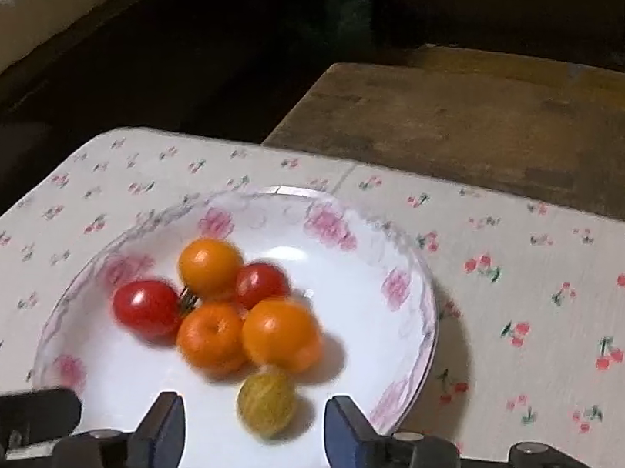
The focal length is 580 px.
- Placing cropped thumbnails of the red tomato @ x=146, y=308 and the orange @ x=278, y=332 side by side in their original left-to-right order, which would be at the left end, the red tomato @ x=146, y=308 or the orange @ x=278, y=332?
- The red tomato
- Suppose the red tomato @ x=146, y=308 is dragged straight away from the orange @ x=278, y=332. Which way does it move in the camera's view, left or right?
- Left
